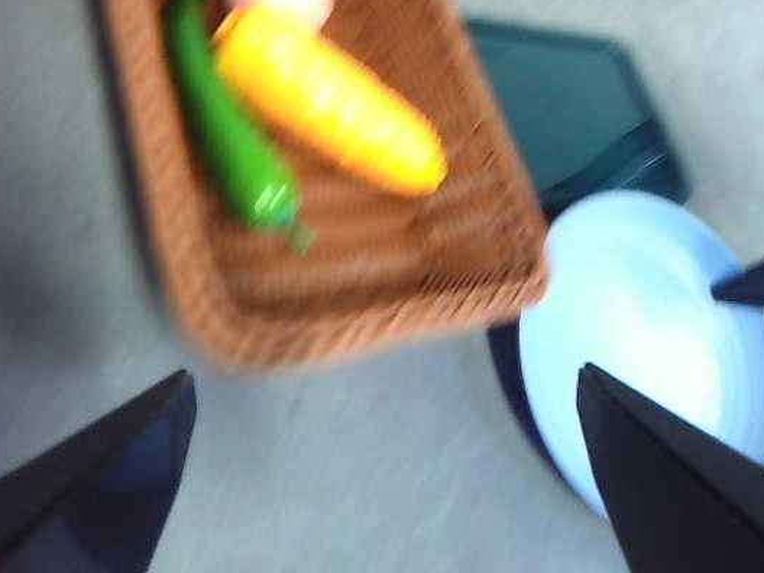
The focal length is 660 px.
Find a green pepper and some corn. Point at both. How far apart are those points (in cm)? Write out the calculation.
Green pepper: pixel (253, 178), depth ≈ 29.8 cm
Corn: pixel (301, 84), depth ≈ 32.2 cm
Difference in the image plane ≈ 5.1 cm
Depth difference = 32.2 - 29.8 = 2.4 cm
Straight-line distance = √(difference in the image plane² + depth difference²) = √(5.1² + 2.4²) = 5.6 cm
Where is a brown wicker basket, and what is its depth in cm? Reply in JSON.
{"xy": [395, 268], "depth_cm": 36.1}
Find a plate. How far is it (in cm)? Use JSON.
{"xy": [627, 306], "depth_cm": 44.7}
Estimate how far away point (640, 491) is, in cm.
9.6
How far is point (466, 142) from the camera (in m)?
0.37
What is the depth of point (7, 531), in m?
0.07
